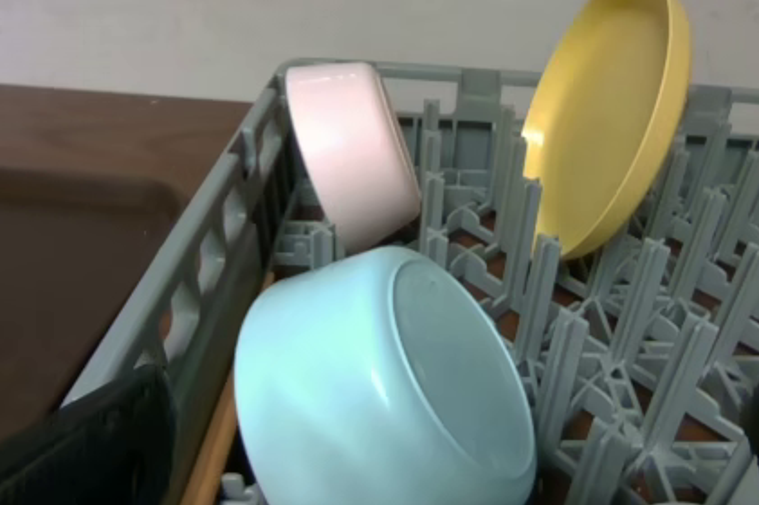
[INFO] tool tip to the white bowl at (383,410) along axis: 5 cm
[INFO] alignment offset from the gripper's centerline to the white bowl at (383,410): 2 cm left, 5 cm down
